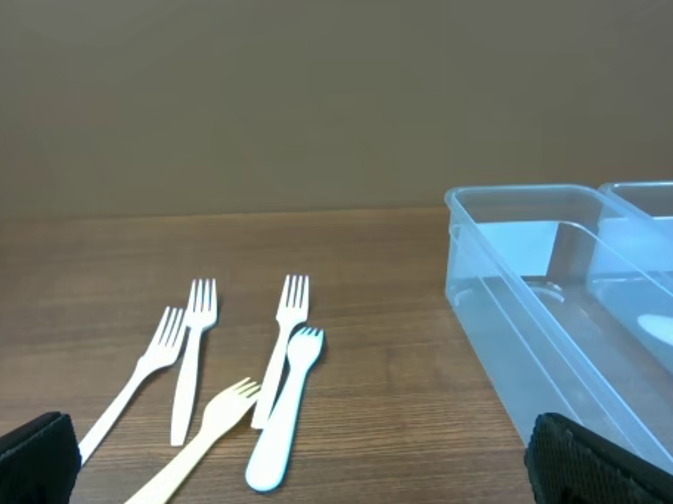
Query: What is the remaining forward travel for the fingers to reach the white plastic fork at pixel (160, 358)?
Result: roughly 235 mm
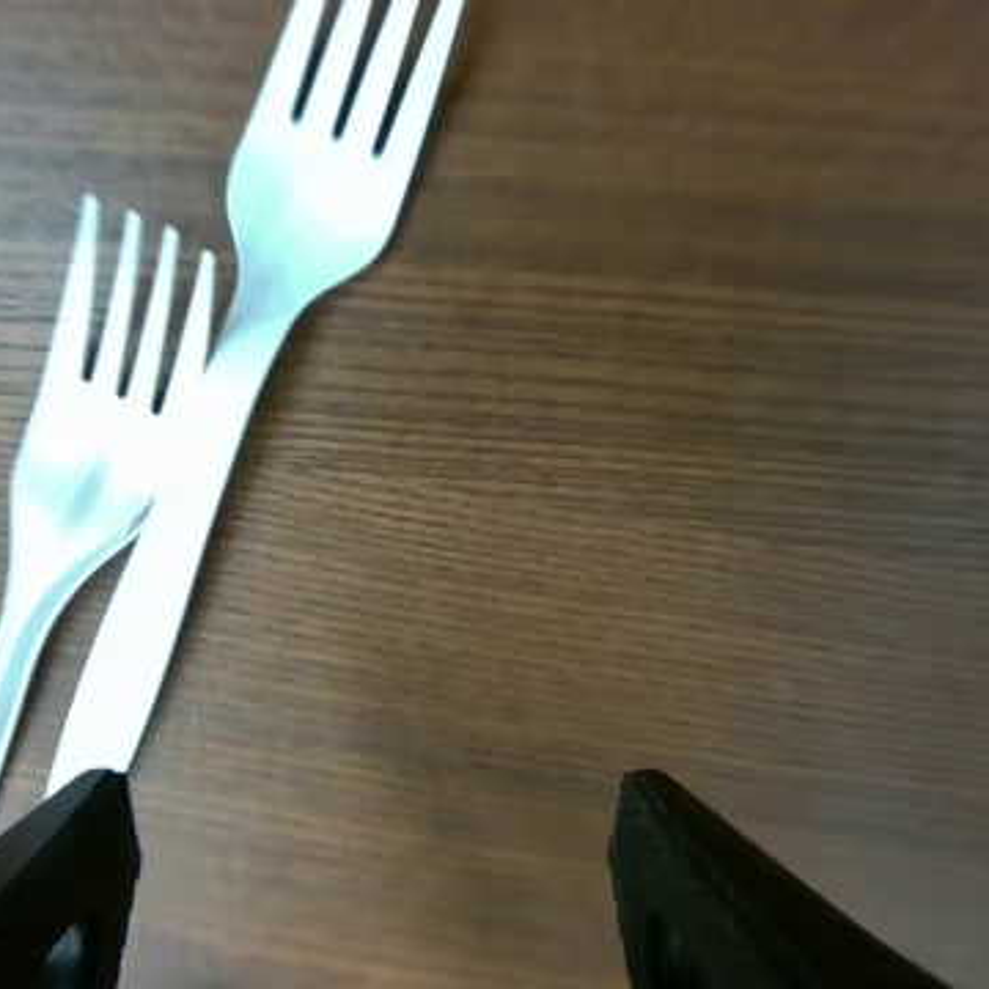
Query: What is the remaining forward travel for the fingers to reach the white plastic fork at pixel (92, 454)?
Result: roughly 70 mm
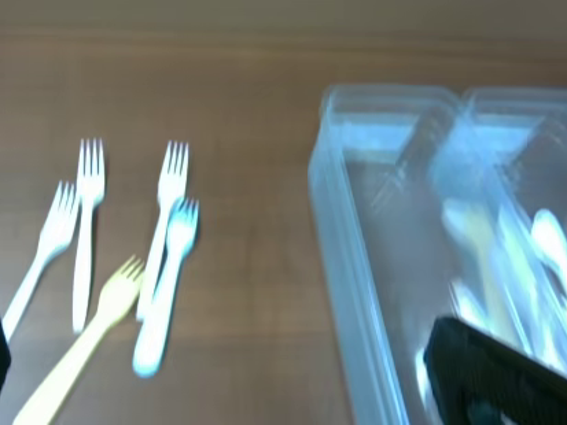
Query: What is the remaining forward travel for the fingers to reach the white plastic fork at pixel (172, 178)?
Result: roughly 334 mm
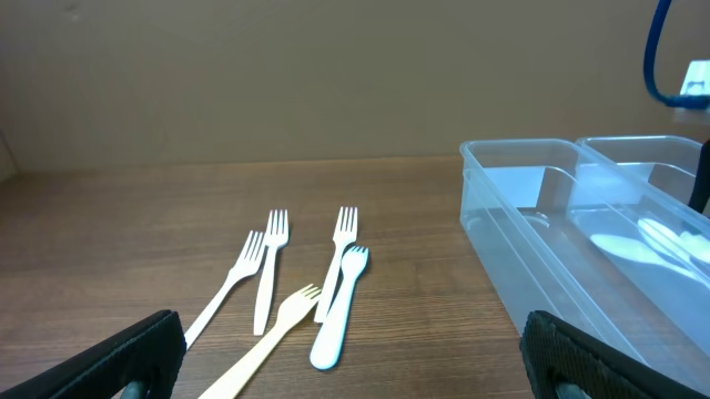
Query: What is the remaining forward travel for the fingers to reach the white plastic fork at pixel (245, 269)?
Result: roughly 235 mm
